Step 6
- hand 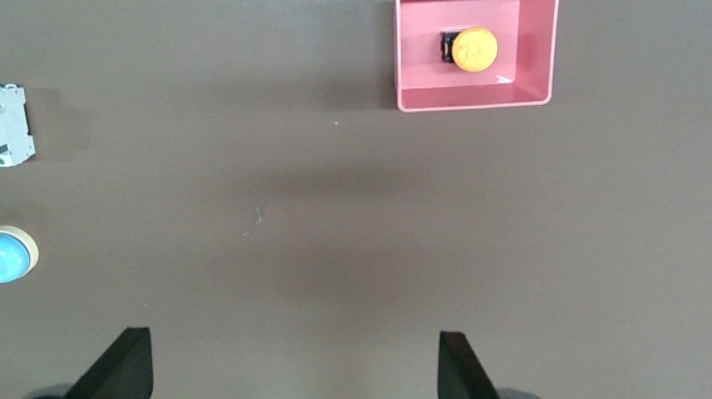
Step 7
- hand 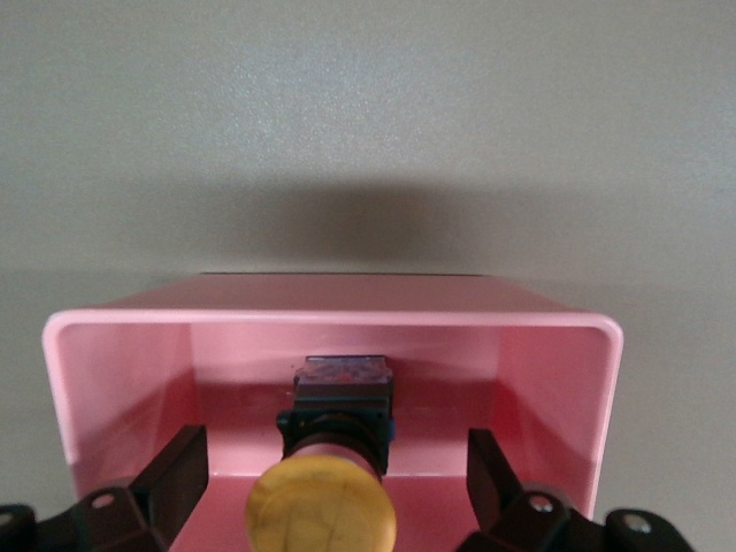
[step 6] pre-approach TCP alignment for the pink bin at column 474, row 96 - 15.5 cm right, 9.1 cm up.
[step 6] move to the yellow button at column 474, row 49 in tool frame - 13.8 cm right, 13.0 cm up, 27.8 cm forward.
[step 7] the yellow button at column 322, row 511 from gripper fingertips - 5.7 cm.
